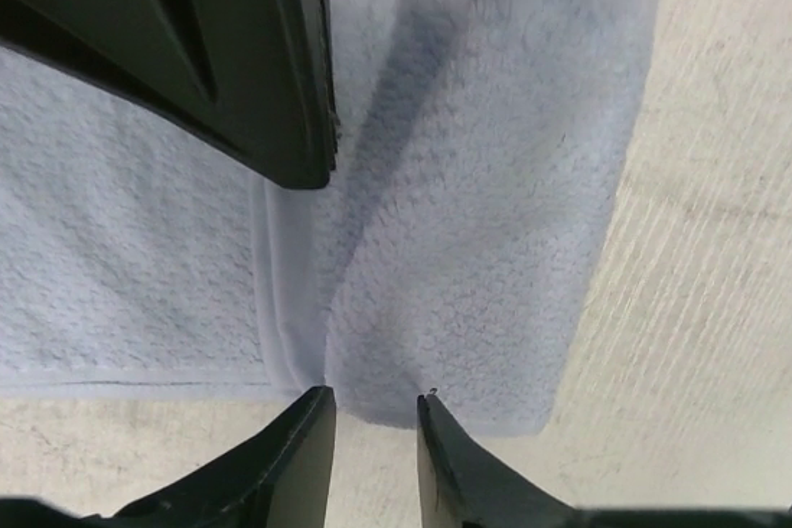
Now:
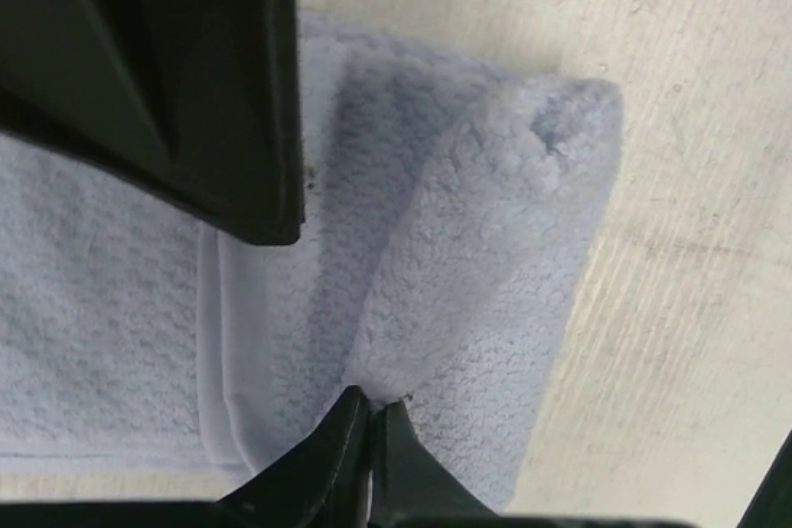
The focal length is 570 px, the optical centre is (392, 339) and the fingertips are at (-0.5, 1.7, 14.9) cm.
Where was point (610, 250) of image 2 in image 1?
[645, 209]
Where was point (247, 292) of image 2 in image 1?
[292, 230]
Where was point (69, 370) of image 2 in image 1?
[153, 307]
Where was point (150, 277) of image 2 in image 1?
[213, 223]
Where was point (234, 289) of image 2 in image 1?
[279, 228]
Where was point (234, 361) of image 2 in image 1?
[283, 293]
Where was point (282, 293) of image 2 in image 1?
[323, 231]
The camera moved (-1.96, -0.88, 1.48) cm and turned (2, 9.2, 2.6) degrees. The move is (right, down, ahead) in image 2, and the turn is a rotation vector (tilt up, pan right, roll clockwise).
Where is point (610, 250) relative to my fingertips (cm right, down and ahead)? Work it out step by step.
Same point in image 1: (645, 209)
Lens distortion: small
Corrected for the turn = (645, 209) rotated by (-2, -9.2, -2.6) degrees = (535, 228)
Parallax in x = 535 - 610 = -75 px
Pixels from centre = 535 - 392 = 143 px
Depth = (focal length * move right - pixels from centre * move ahead) / parallax = (570 * (-1.96) - 143 * 1.48) / (-75) = (-1117.2 - 211.64) / (-75) = -1328.84 / (-75) = 17.7 cm
Right of the camera = (x - centre x) * depth / focal length = (610 - 392) * 17.7 / 570 = 6.8 cm
Down from the camera = (y - centre y) * depth / focal length = (250 - 339) * 17.7 / 570 = -2.8 cm
Offset = (right, down, depth) - fingertips = (6.8, -2.8, 17.7) - (-0.5, 1.7, 14.9) = (7.3, -4.5, 2.8) cm
Between the fingers? no
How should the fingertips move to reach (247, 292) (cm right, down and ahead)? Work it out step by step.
Same point in image 1: (292, 230)
Lens distortion: small
Corrected for the turn = (292, 230) rotated by (-2, -9.2, -2.6) degrees = (190, 253)
Parallax in x = 190 - 247 = -57 px
Pixels from centre = 190 - 392 = -202 px
Depth = (focal length * move right - pixels from centre * move ahead) / parallax = (570 * (-1.96) - (-202) * 1.48) / (-57) = (-1117.2 - (-298.96)) / (-57) = -818.24 / (-57) = 14.4 cm
Right of the camera = (x - centre x) * depth / focal length = (247 - 392) * 14.4 / 570 = -3.7 cm
Down from the camera = (y - centre y) * depth / focal length = (292 - 339) * 14.4 / 570 = -1.2 cm
Offset = (right, down, depth) - fingertips = (-3.7, -1.2, 14.4) - (-0.5, 1.7, 14.9) = (-3.2, -2.9, -0.5) cm
Between the fingers? no
